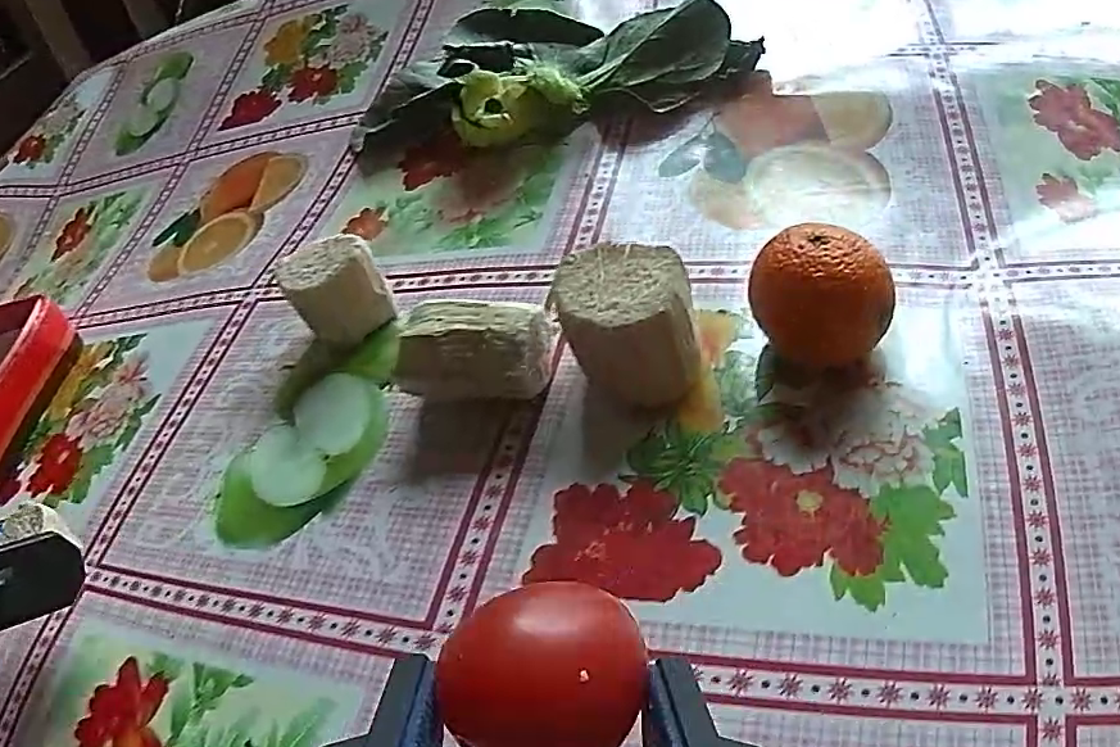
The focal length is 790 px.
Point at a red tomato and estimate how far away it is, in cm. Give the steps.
Location: (543, 683)
Edges: (460, 746), (633, 617)
Apparent span = √((633 − 460)² + (746 − 617)²) = 216 px
Physical span ≈ 3.2 cm
Depth = focal length × physical span / apparent span = 790 × 3.2 / 216 = 11.7 cm
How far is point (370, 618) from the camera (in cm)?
17.3
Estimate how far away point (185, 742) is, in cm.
16.3
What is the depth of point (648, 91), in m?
0.271
